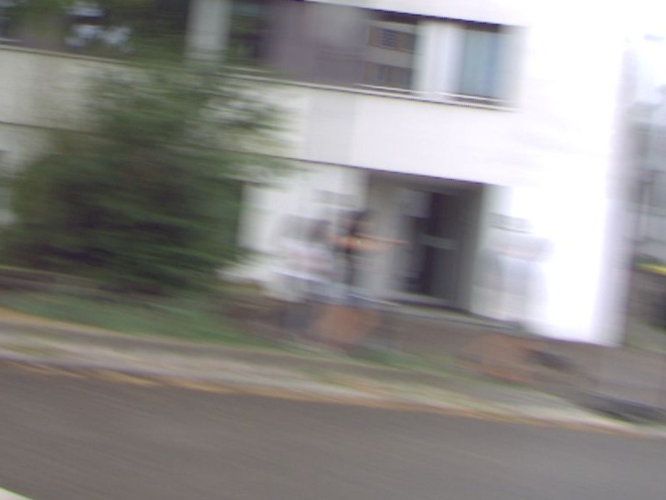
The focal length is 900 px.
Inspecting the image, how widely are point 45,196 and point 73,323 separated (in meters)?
3.28

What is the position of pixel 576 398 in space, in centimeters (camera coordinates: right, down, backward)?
(263, 159, -1123)

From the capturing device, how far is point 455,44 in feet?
54.4

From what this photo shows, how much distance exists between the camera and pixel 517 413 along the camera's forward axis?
29.7ft

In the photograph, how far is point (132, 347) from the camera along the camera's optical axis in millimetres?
7796

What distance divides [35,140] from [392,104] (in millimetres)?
6239

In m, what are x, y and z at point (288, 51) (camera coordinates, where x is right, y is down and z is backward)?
(-0.79, -3.31, -15.74)

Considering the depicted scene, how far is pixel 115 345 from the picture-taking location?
7.70m

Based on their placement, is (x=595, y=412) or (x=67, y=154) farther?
(x=67, y=154)

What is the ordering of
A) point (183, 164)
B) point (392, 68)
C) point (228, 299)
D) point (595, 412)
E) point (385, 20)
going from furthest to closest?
point (392, 68), point (385, 20), point (228, 299), point (183, 164), point (595, 412)

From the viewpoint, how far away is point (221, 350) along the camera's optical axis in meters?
8.21

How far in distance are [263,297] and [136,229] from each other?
2.34 m

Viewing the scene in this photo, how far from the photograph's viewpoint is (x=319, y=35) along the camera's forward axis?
1582 centimetres

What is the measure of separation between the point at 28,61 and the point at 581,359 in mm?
10030

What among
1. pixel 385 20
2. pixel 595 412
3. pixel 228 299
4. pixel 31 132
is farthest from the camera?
pixel 385 20

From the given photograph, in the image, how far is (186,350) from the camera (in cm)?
804

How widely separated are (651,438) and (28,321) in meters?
5.88

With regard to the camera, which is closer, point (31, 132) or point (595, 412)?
point (595, 412)

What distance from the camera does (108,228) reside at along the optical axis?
11930 mm

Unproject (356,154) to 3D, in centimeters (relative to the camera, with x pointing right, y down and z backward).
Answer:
(36, -159, -1602)

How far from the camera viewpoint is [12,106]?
14841 millimetres

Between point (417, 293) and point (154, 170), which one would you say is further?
point (417, 293)

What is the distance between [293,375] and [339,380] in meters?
0.44
